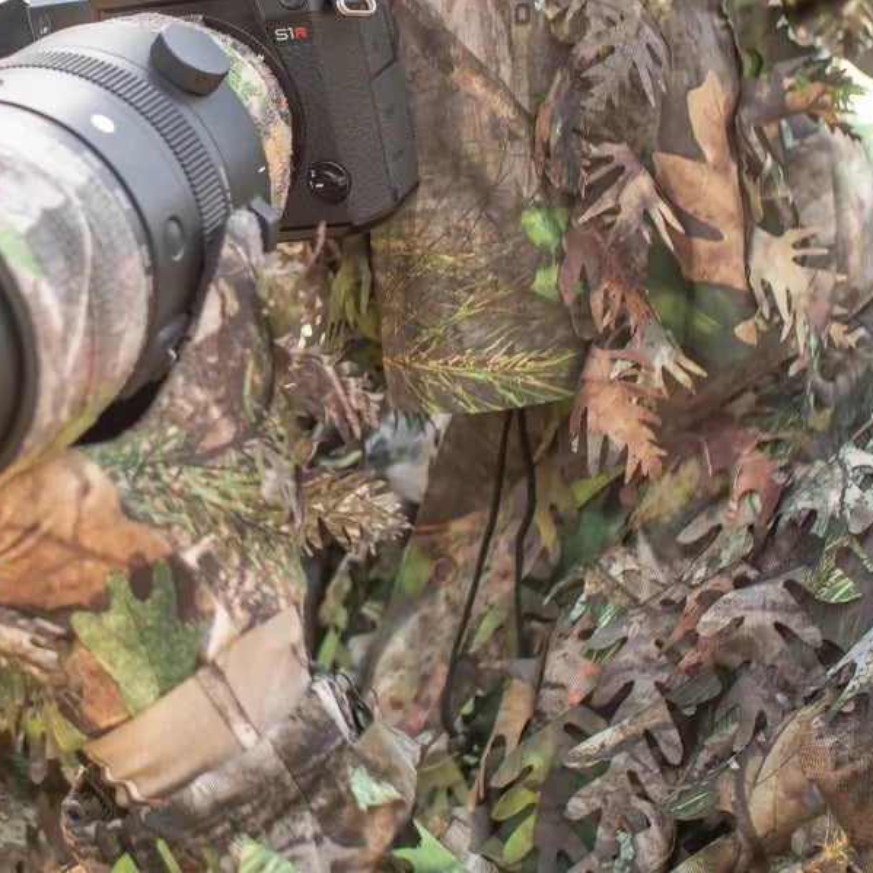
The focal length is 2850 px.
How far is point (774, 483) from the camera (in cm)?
101.1
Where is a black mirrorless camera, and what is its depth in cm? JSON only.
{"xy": [248, 3], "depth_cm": 94.8}
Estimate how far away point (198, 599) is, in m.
0.803
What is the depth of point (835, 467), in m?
1.004
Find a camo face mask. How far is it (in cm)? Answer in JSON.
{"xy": [561, 110], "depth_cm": 101.3}
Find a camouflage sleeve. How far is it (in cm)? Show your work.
Pixel: (264, 800)
Edge pixels: (75, 846), (413, 764)
Size in pixels = √((413 - 75)² + (846 - 764)²) = 348 px
Actual size ≈ 10.1 cm
Depth = focal length × actual size / size in pixels = 2850 × 10.1 / 348 = 82.7 cm
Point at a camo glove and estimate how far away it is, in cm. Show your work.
Pixel: (184, 615)
Edge pixels: (229, 220), (238, 856)
Size in pixels = √((238 - 229)² + (856 - 220)²) = 636 px
Actual size ≈ 18.0 cm
Depth = focal length × actual size / size in pixels = 2850 × 18.0 / 636 = 80.7 cm
